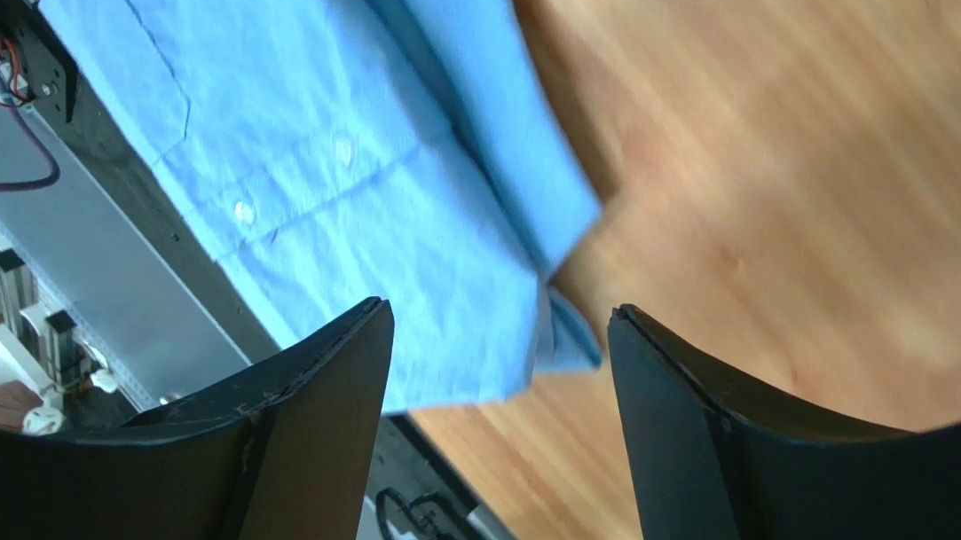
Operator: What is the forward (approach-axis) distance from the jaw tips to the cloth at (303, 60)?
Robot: ~0.115 m
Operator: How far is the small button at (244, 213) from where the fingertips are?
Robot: ~0.184 m
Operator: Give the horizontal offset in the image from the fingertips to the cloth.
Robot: left by 0.076 m
